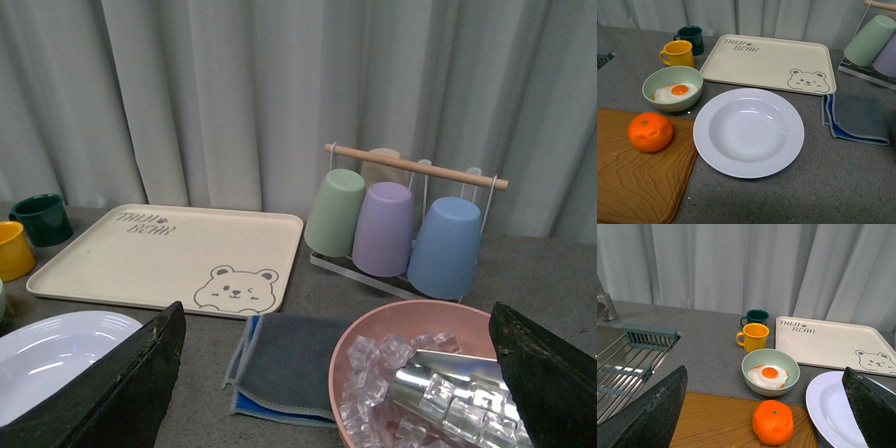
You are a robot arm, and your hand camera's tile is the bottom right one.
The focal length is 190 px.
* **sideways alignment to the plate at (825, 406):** right: 16.4 centimetres
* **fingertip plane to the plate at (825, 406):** 19.7 centimetres
